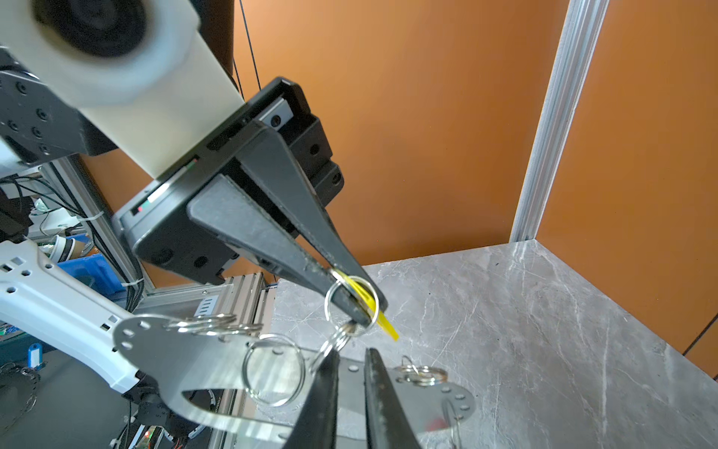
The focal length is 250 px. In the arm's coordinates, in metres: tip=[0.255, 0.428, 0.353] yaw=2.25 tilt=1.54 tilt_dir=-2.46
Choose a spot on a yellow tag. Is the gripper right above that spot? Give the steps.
Yellow tag: at (365, 295)
Spot straight below the gripper: (347, 360)
Error right in the picture ≈ 0.008 m
Error up in the picture ≈ 0.007 m
Picture right, in the arm's axes = (cos(yaw), sin(yaw)) = (cos(2.25), sin(2.25)) = (-0.628, 0.778)
Picture up, in the arm's axes = (-sin(yaw), cos(yaw)) = (-0.778, -0.628)
Move = error right × picture right + error up × picture up = 0.008 × (-0.628, 0.778) + 0.007 × (-0.778, -0.628) = (-0.010, 0.002) m
Target = tip + move = (0.255, 0.428) + (-0.010, 0.002) = (0.245, 0.430) m
Length of the move = √((-0.010)² + 0.002²) = 0.010 m
Lined up (within 0.02 m)? 0.010 < 0.02, so yes
